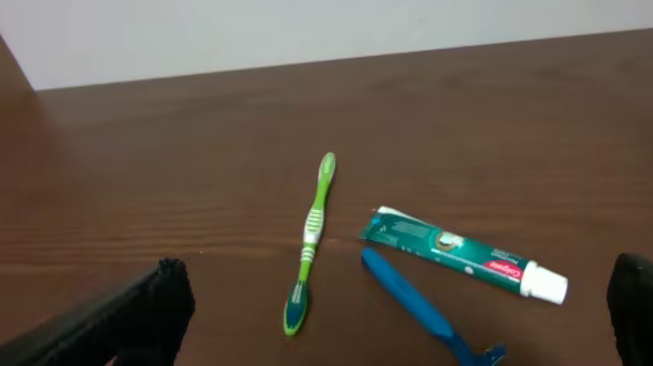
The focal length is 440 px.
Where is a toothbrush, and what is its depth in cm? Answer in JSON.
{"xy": [296, 302], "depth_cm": 27.5}
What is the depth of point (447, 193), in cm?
36.1
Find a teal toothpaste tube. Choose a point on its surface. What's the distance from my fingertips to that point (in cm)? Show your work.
Where the fingertips would meet: pixel (384, 278), depth ≈ 9.5 cm
Teal toothpaste tube: pixel (395, 229), depth ≈ 31.6 cm
Ahead = object depth - fingertip depth = 31.6 - 9.5 = 22.1 cm
Right of the fingertips ≈ 0.6 cm
Down from the fingertips ≈ 4.3 cm
Total distance = √(ahead² + right² + down²) = √(22.1² + 0.6² + 4.3²) = 22.5 cm
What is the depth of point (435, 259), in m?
0.293
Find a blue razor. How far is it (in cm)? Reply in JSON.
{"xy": [390, 278], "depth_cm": 27.9}
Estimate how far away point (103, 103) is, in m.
0.584
